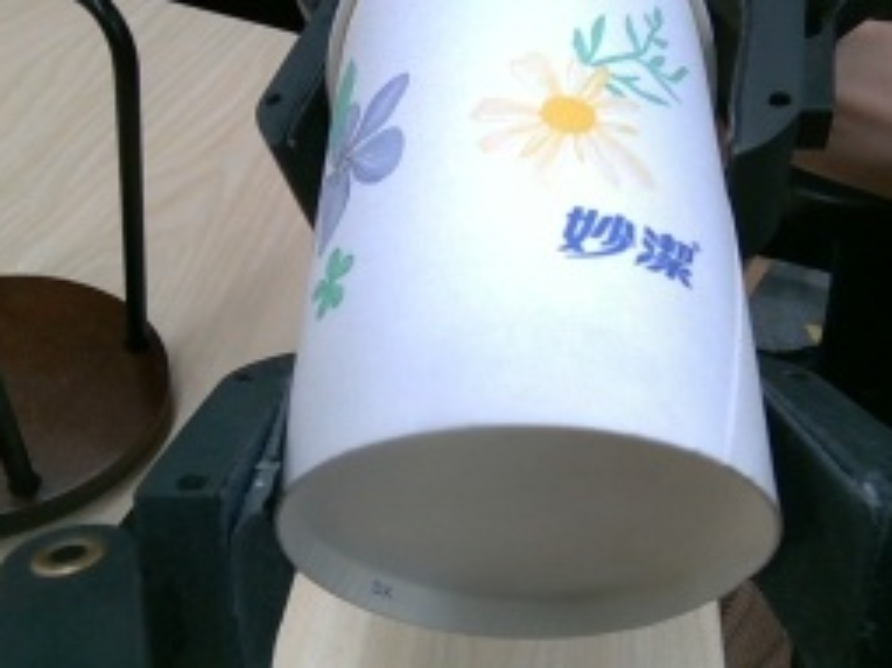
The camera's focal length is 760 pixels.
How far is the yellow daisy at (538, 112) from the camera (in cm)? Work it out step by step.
Physical size: about 1.5 cm
Edge pixels: (479, 101), (633, 132)
Apparent size = sqrt((633 - 479)^2 + (132 - 101)^2) = 157 px
Depth = focal length * physical size / apparent size = 760 * 1.5 / 157 = 7.3 cm
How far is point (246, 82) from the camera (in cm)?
45.0
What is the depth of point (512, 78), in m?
0.08
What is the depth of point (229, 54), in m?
0.47
